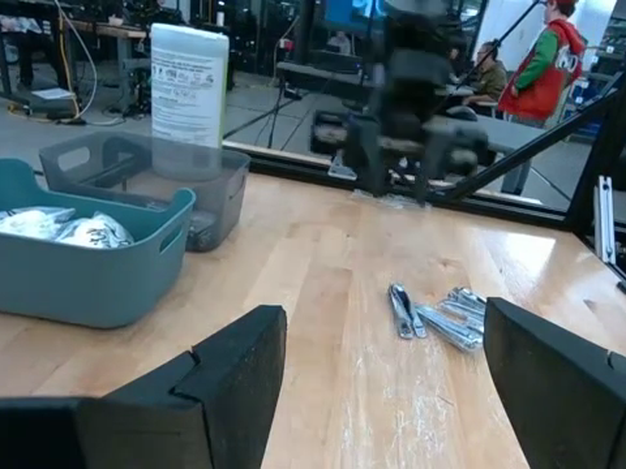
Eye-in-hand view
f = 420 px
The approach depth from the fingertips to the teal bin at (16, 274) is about 0.17 meters.
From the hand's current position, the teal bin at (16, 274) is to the left.
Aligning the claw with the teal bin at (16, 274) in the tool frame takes 0.24 meters to the left and 0.07 meters down.
